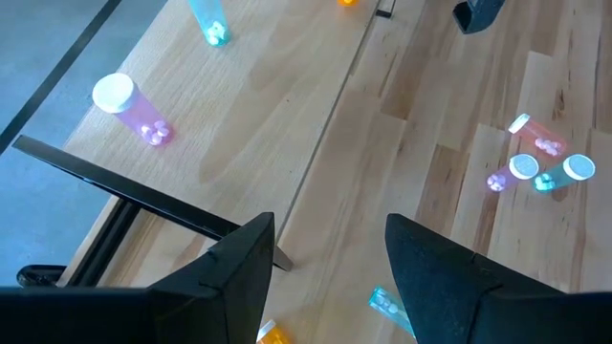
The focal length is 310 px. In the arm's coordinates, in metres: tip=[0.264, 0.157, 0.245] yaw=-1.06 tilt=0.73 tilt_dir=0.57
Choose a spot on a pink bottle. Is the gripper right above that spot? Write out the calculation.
Pink bottle: at (120, 99)
Going straight down, the gripper lands at: (330, 277)
Offset right in the image ≈ -0.130 m
Offset up in the image ≈ 0.091 m
Image right, in the arm's axes = (cos(yaw), sin(yaw)) = (cos(-1.06), sin(-1.06)) = (0.489, -0.872)
Image up, in the arm's axes = (-sin(yaw), cos(yaw)) = (0.872, 0.489)
Move = offset right × image right + offset up × image up = -0.130 × (0.489, -0.872) + 0.091 × (0.872, 0.489) = (0.016, 0.158) m
New position = tip + move = (0.264, 0.157) + (0.016, 0.158) = (0.280, 0.315) m
Distance to move = √(0.016² + 0.158²) = 0.159 m
Lined up (within 0.02 m)? 0.159 ≥ 0.02, so no
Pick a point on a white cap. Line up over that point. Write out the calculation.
White cap: at (579, 165)
Going straight down, the gripper lands at: (330, 277)
Offset right in the image ≈ 0.254 m
Offset up in the image ≈ 0.102 m
Image right, in the arm's axes = (cos(yaw), sin(yaw)) = (cos(-1.06), sin(-1.06)) = (0.489, -0.872)
Image up, in the arm's axes = (-sin(yaw), cos(yaw)) = (0.872, 0.489)
Move = offset right × image right + offset up × image up = 0.254 × (0.489, -0.872) + 0.102 × (0.872, 0.489) = (0.213, -0.172) m
New position = tip + move = (0.264, 0.157) + (0.213, -0.172) = (0.477, -0.015) m
Distance to move = √(0.213² + (-0.172)²) = 0.274 m
Lined up before the move (within 0.02 m)? 0.274 ≥ 0.02, so no
